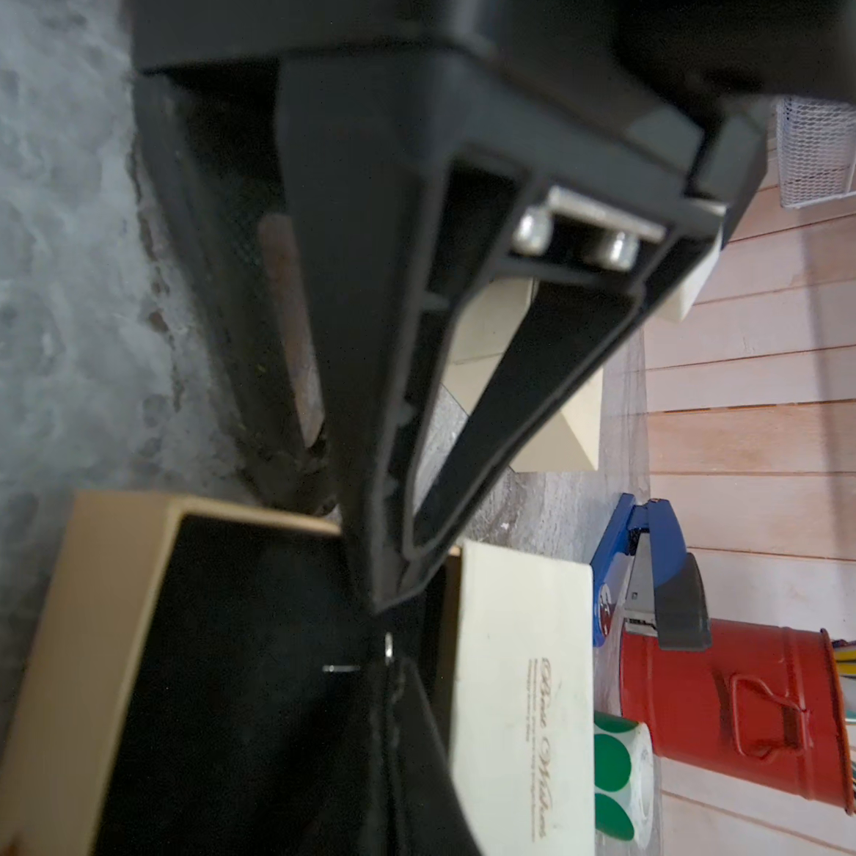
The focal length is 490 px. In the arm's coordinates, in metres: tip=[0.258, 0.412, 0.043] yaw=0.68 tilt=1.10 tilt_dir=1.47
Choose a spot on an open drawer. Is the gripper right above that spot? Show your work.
Open drawer: at (110, 585)
Going straight down, the gripper lands at: (291, 665)
Error right in the picture ≈ -0.051 m
Error up in the picture ≈ 0.022 m
Picture right, in the arm's axes = (cos(yaw), sin(yaw)) = (cos(0.68), sin(0.68)) = (0.778, 0.629)
Picture up, in the arm's axes = (-sin(yaw), cos(yaw)) = (-0.629, 0.778)
Move = error right × picture right + error up × picture up = -0.051 × (0.778, 0.629) + 0.022 × (-0.629, 0.778) = (-0.054, -0.015) m
New position = tip + move = (0.258, 0.412) + (-0.054, -0.015) = (0.204, 0.397) m
Length of the move = √((-0.054)² + (-0.015)²) = 0.056 m
Lined up (within 0.02 m)? 0.056 ≥ 0.02, so no
